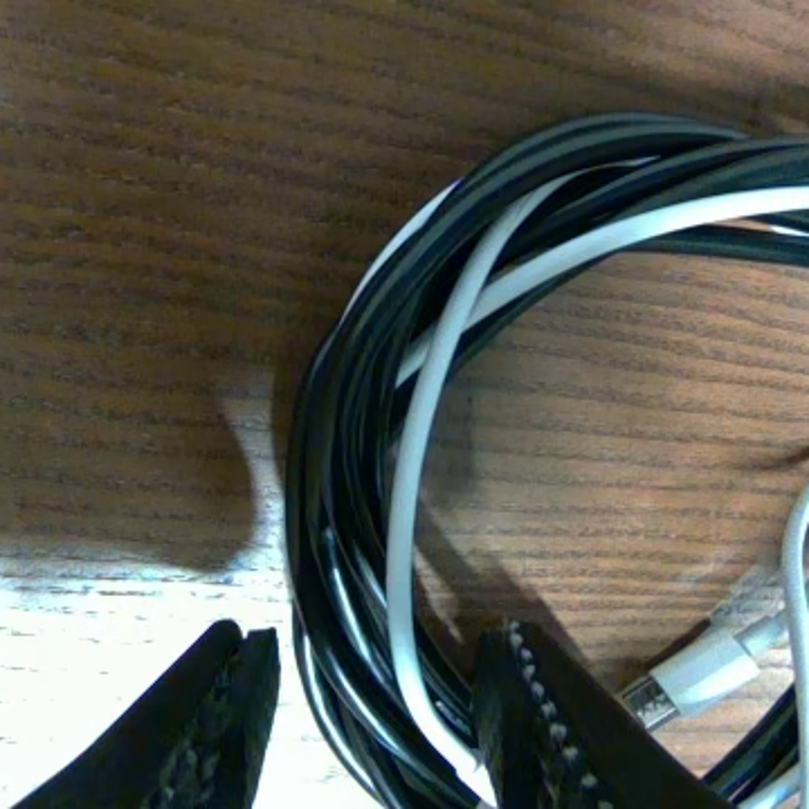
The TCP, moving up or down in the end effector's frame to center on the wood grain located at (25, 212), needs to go 55 millimeters up.
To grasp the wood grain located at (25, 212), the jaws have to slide left.
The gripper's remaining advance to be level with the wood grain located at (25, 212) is 16 millimeters.
